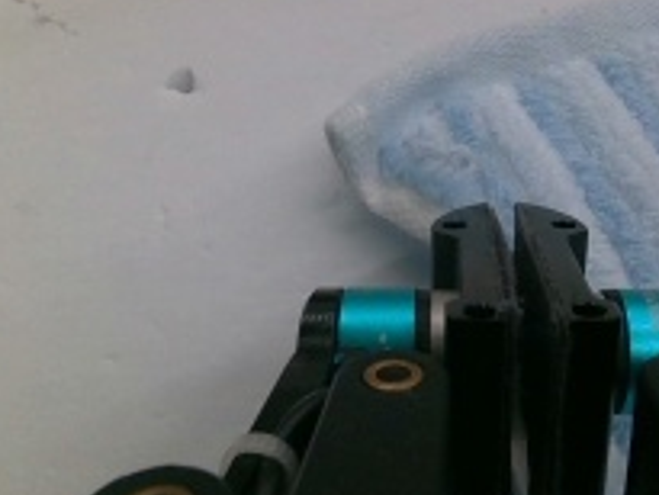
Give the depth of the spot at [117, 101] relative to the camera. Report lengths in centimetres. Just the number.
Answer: 14.1
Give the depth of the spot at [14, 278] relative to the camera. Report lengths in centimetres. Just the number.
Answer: 12.3
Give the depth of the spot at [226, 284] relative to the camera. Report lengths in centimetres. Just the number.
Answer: 11.9
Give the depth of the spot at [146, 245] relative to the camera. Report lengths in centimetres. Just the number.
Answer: 12.4
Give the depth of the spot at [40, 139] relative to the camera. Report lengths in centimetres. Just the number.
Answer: 13.8
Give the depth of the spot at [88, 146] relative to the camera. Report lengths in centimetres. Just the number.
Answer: 13.6
